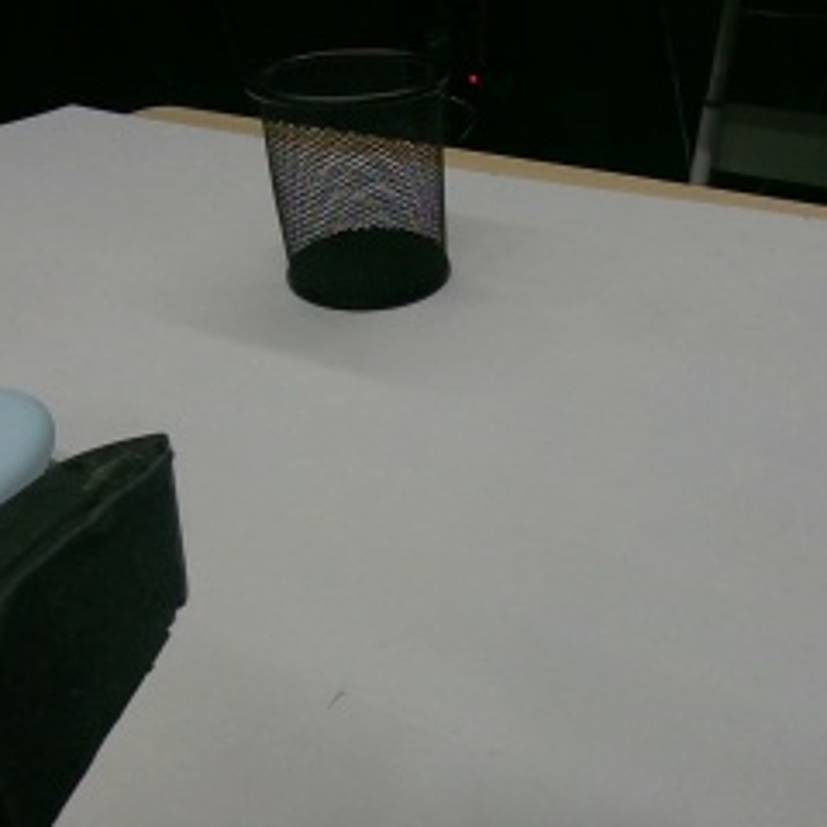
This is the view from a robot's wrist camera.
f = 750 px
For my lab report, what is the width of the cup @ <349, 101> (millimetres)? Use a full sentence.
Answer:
Measured across, the cup @ <349, 101> comes to 75 mm.
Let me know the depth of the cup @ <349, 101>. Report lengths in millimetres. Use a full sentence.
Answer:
The distance between the lens and the cup @ <349, 101> is 295 mm.
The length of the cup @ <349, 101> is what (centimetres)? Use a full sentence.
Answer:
Physically, the cup @ <349, 101> is about 12.8 cm in length.
